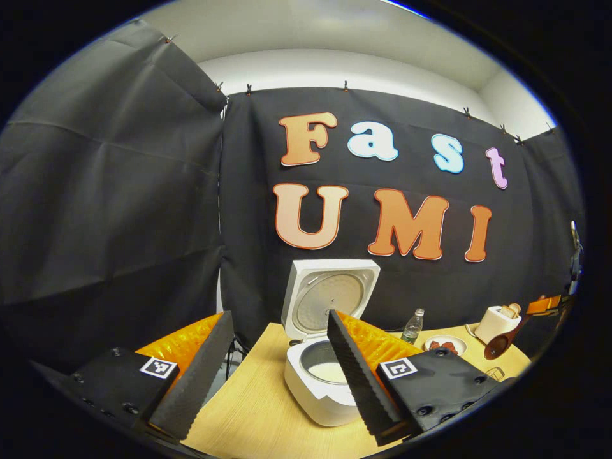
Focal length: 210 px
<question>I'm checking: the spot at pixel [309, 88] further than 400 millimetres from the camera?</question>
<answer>yes</answer>
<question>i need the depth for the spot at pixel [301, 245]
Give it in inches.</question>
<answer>about 33.8 inches</answer>
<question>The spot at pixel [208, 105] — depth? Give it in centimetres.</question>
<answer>about 75.3 centimetres</answer>
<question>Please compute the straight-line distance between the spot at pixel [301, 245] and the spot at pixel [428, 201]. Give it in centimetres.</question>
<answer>about 60.4 centimetres</answer>
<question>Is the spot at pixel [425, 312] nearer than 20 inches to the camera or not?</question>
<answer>no</answer>
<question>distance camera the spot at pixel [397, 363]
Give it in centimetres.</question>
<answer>about 6.9 centimetres</answer>
